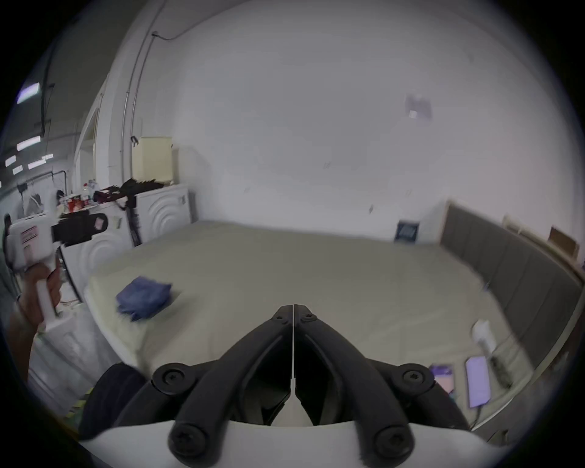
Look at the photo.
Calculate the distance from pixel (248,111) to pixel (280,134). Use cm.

around 36.0 centimeters

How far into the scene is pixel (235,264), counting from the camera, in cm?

around 75.9 centimeters

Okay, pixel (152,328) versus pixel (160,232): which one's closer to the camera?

pixel (152,328)

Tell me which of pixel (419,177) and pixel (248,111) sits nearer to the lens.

pixel (419,177)

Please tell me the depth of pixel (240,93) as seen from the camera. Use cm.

around 110.5 centimeters

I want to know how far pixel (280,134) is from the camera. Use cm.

around 115.6 centimeters

